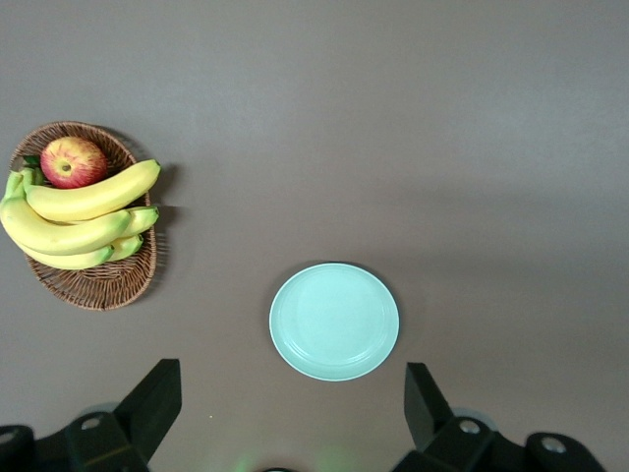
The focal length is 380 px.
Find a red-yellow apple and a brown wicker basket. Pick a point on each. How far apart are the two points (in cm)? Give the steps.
Red-yellow apple: at (72, 159), depth: about 49.8 cm
Brown wicker basket: at (94, 285), depth: about 59.8 cm
Difference across the image: about 18.0 cm
Depth difference = 59.8 - 49.8 = 10.0 cm
Straight-line distance = sqrt(difference across the image^2 + depth difference^2) = sqrt(18.0^2 + 10.0^2) = 20.6 cm
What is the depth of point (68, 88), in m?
0.54
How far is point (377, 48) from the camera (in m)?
0.51
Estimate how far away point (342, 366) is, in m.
0.62
